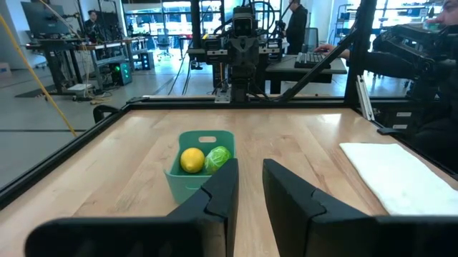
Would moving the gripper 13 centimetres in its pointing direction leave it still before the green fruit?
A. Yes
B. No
A

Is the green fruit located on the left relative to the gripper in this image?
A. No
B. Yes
B

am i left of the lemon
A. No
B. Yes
A

